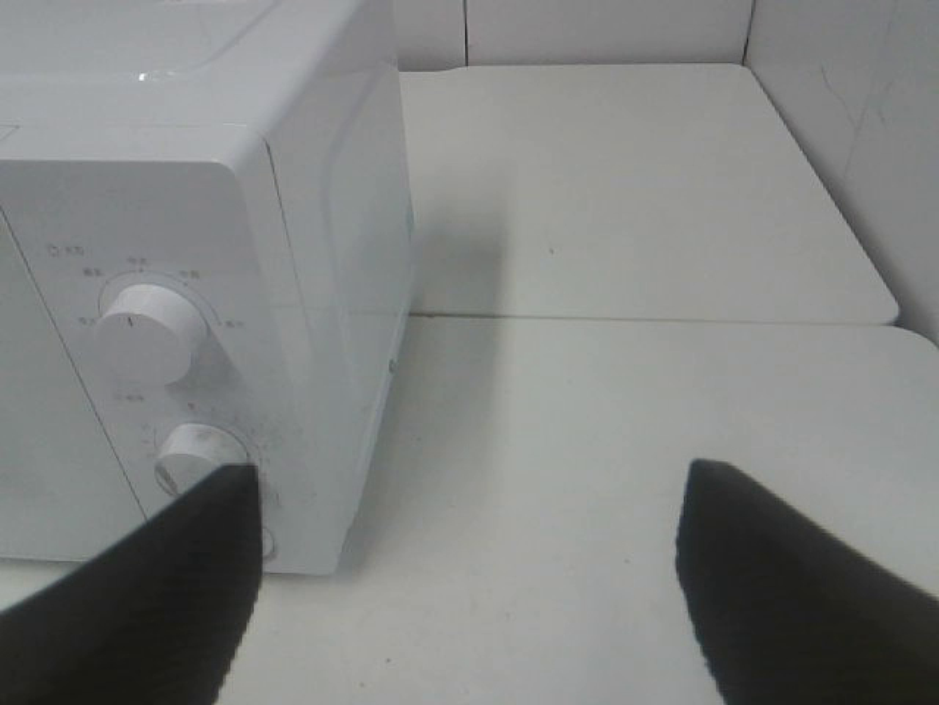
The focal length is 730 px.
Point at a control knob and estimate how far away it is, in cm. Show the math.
Pixel: (140, 322)
Edges: (125, 378), (174, 292)
Apparent span = sqrt((174 - 125)^2 + (378 - 292)^2) = 99 px
Real span: about 4.1 cm
Depth = focal length * real span / apparent span = 730 * 4.1 / 99 = 30.2 cm
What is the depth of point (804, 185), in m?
0.757
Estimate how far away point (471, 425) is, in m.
0.503
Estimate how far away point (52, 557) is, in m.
0.406
